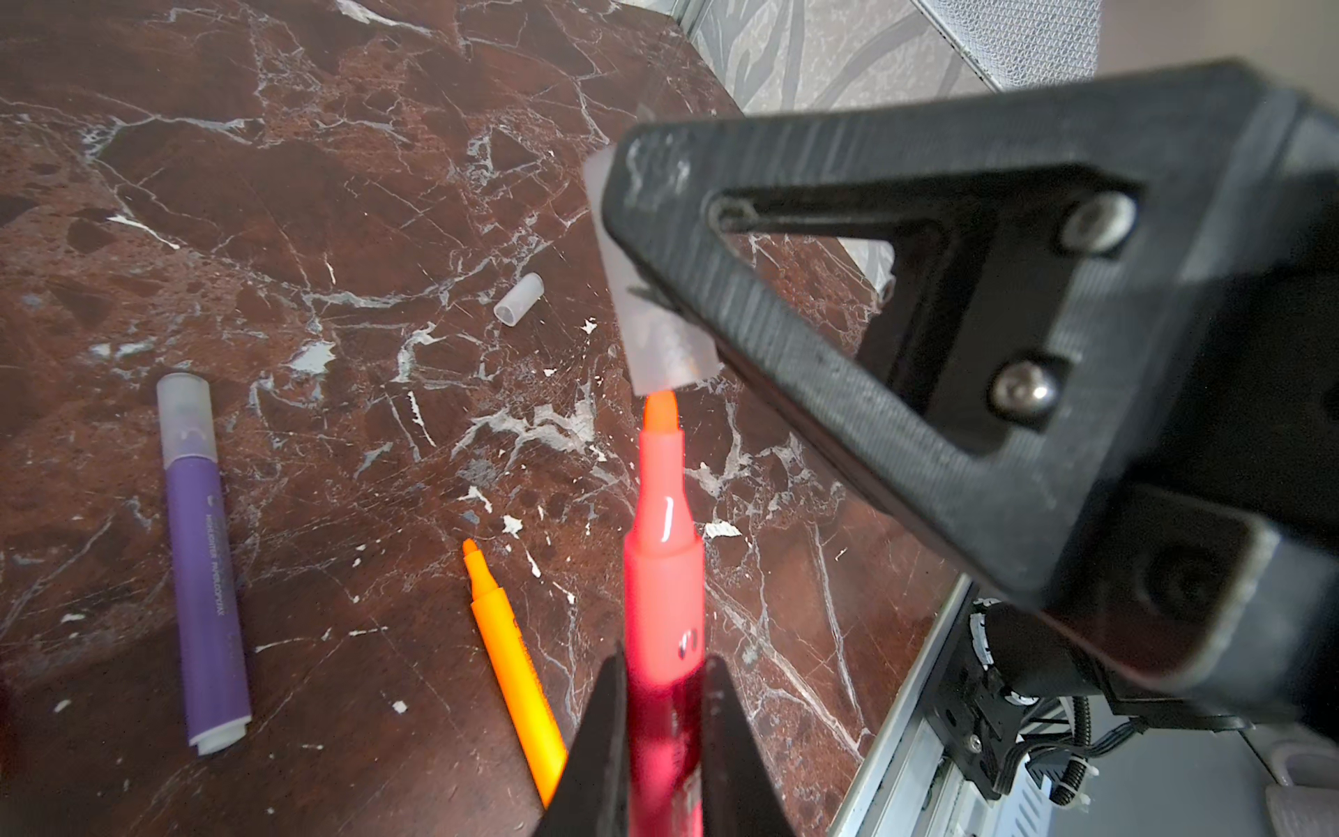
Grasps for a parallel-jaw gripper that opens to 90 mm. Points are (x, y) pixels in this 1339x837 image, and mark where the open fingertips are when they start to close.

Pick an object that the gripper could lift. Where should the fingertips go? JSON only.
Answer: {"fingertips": [[496, 285], [543, 323]]}

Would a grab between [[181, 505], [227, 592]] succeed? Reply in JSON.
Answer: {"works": false, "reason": "too_narrow"}

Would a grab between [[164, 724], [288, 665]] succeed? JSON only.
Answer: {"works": false, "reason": "off_balance"}

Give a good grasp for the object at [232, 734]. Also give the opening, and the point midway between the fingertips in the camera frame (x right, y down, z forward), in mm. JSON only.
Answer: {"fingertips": [[132, 566], [267, 532]], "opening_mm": 38, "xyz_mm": [-178, 48, 180]}

